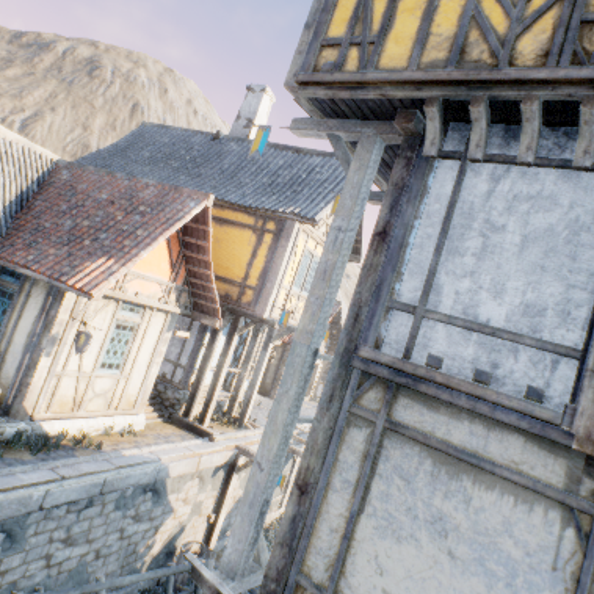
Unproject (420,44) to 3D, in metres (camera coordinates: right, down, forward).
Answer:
(1.37, -2.80, 5.34)

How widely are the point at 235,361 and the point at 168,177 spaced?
22.7ft

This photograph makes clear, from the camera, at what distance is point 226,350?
15.7m

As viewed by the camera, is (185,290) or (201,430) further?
(201,430)

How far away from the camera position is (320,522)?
547cm

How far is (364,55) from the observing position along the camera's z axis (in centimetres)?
571

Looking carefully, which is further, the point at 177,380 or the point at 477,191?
the point at 177,380

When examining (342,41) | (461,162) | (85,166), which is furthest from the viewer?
(85,166)

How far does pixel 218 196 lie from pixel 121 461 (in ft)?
26.6

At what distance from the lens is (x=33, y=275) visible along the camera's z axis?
10.5 m

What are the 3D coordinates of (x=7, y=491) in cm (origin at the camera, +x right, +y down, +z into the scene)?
(-466, 308, 833)

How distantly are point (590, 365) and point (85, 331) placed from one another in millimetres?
10082

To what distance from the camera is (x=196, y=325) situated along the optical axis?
16.2m

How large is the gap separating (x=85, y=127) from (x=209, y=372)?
238 feet

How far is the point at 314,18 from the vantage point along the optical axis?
6.36 meters

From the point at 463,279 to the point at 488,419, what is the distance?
1.38 metres

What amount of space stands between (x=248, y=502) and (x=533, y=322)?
3.84 meters

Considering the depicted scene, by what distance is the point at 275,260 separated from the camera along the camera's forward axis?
15.0 metres

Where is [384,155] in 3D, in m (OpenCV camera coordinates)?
(1.35, -2.19, 7.56)

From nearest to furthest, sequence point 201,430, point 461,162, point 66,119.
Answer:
point 461,162 < point 201,430 < point 66,119

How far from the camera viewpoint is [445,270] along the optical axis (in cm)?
533

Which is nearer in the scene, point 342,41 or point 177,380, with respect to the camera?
point 342,41

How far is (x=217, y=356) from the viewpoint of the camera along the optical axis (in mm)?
17241
